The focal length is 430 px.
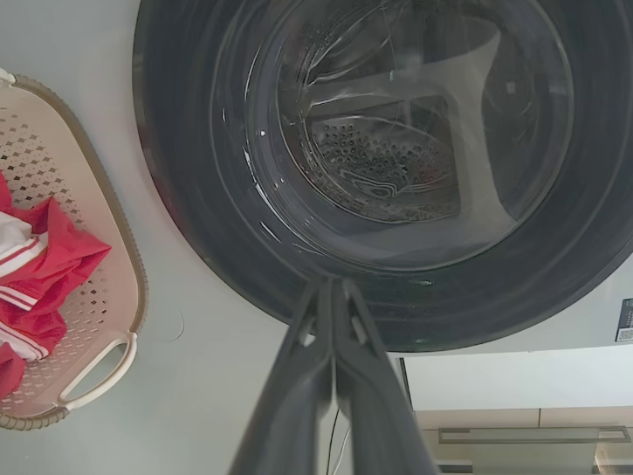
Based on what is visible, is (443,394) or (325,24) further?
(443,394)

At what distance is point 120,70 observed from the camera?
0.374 meters

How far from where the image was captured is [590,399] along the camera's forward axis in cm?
264.6

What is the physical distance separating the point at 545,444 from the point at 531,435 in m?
0.141

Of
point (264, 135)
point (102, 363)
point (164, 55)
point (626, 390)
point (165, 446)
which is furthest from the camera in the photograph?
point (626, 390)

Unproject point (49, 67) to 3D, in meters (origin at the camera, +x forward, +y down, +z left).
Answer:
(0.383, -0.154, 0.242)

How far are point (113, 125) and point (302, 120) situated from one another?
0.178 m

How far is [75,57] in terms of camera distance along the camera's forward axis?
1.224 ft

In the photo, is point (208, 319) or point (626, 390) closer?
point (208, 319)

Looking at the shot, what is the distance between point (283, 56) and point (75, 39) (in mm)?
181

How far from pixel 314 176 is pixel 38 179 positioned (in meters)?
0.273

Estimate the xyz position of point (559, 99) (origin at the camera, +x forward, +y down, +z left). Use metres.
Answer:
(0.346, -0.114, -0.201)

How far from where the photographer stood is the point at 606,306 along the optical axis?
0.419m

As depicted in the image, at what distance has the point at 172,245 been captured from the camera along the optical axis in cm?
47.2

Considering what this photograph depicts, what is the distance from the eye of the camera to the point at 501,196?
1.304ft

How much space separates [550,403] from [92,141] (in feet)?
10.080

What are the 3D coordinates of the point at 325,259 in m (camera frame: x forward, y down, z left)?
(0.432, 0.023, -0.009)

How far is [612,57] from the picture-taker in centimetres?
30.8

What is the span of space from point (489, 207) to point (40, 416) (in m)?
0.417

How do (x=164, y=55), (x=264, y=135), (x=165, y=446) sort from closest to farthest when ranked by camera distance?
(x=164, y=55) < (x=264, y=135) < (x=165, y=446)

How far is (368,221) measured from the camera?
0.449 metres

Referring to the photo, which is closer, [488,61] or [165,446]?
[488,61]

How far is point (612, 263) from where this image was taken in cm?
35.9
